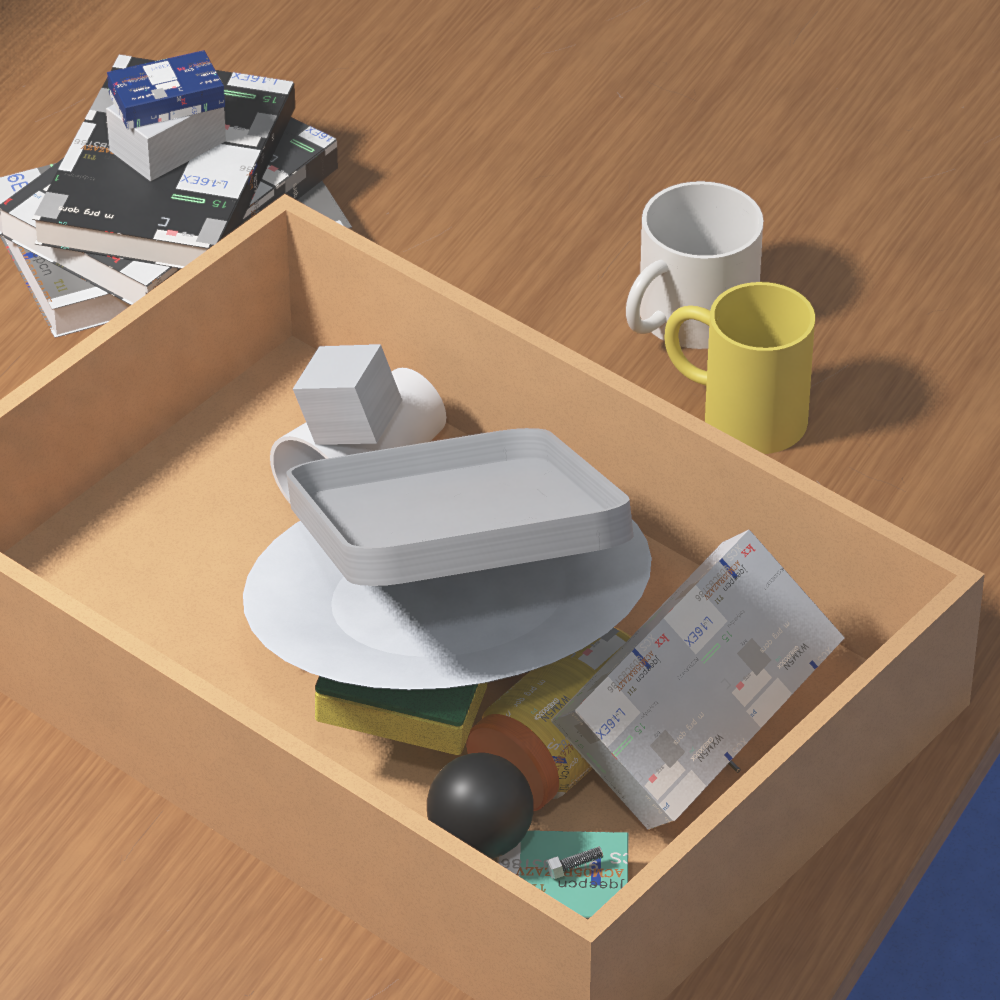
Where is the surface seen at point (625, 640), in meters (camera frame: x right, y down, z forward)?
(0.081, 0.090, 2.599)

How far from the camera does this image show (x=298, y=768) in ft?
8.10

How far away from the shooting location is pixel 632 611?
2.72 metres

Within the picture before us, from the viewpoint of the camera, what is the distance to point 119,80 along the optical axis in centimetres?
292.1

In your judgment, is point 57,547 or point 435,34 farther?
point 435,34

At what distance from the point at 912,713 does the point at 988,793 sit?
102.3cm

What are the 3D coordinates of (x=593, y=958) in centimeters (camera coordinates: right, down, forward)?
(5.5, 26.8, 236.8)

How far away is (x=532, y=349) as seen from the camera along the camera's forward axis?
9.005ft

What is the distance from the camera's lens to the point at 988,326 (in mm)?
2938

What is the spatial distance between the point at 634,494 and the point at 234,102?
1.566ft

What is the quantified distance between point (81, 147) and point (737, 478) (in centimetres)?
59.8

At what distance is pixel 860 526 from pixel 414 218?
21.93 inches

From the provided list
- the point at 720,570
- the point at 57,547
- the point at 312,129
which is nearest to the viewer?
the point at 720,570

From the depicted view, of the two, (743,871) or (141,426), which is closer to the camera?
(743,871)

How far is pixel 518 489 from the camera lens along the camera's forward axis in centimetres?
261.8

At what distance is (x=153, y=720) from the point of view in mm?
2555

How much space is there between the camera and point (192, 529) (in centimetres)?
277.8
